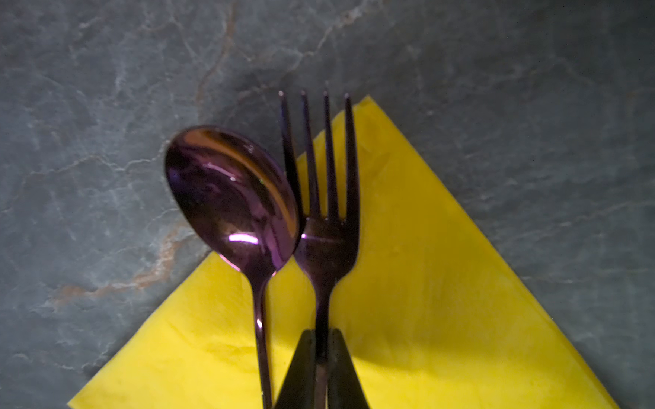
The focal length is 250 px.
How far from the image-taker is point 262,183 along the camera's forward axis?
6.5 centimetres

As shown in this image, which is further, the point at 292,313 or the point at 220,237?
the point at 292,313

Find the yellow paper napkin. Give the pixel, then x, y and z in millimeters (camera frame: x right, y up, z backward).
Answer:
(441, 294), at (39, -29, -87)

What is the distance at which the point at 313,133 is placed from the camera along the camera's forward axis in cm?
8.1

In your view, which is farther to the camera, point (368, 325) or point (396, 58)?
point (368, 325)

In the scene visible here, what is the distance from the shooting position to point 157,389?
0.12 m

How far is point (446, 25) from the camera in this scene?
0.07 m

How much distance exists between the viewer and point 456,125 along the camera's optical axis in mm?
74

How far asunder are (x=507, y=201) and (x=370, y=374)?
0.08 m

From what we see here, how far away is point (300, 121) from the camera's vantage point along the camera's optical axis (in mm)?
80

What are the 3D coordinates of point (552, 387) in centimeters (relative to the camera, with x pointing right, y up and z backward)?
(7.6, -5.8, -8.8)

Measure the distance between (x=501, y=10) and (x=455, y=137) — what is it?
31mm

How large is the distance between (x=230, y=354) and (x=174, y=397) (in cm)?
4.5

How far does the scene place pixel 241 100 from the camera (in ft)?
0.27

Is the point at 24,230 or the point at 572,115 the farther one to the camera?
the point at 24,230

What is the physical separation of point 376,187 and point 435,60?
3.7cm

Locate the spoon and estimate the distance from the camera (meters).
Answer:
(229,194), 0.065 meters

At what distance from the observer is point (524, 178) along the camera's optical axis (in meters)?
0.07

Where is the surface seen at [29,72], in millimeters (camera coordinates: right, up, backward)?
(-113, 47, -90)

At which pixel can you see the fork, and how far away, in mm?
(326, 233), 82 mm
